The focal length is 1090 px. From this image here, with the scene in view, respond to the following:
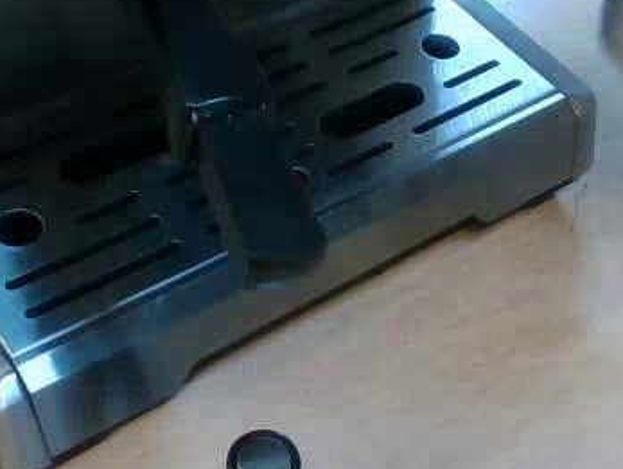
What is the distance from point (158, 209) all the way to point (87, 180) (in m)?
0.033

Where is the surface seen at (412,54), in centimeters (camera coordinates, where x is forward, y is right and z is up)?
(51.3, 4.7, 8.5)

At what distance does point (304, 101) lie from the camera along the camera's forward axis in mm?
485

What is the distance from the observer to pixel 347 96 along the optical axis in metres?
0.490

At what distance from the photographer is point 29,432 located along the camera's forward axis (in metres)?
0.388

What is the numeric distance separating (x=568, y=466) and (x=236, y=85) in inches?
9.61

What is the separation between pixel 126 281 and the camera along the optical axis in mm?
409

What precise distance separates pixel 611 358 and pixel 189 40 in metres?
0.274

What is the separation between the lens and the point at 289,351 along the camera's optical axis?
1.523 feet

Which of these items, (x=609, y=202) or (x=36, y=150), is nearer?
(x=36, y=150)

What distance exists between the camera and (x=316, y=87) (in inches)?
19.39

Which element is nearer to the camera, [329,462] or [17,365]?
[17,365]

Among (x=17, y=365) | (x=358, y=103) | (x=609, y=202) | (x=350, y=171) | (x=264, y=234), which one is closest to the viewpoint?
(x=264, y=234)

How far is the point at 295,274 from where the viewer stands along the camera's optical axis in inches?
9.99

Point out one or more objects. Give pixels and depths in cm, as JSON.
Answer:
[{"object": "tray", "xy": [99, 250], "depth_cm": 41.9}, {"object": "table", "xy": [519, 347], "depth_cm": 47.9}, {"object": "holder", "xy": [223, 141], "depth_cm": 27.1}]

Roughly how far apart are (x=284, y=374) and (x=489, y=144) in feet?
0.446

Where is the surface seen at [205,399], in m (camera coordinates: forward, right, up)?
(0.444, -0.043, -0.068)

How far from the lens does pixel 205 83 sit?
0.279m
